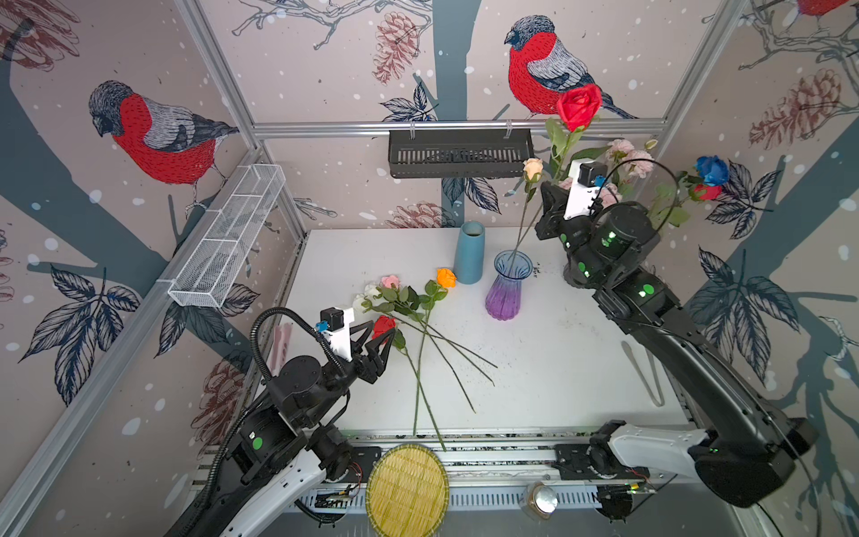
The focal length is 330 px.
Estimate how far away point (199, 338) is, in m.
0.771
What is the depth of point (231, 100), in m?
0.876
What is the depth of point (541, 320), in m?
1.000
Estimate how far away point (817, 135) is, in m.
0.569
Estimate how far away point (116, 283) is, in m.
0.579
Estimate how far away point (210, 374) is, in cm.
80.0
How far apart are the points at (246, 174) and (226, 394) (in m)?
0.590
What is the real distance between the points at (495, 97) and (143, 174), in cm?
85.4
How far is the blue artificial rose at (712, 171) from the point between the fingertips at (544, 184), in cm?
43.7
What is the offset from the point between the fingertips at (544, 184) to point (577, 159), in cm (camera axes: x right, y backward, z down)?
1.6, 10.8, -1.4
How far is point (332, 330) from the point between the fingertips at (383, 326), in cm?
13.3
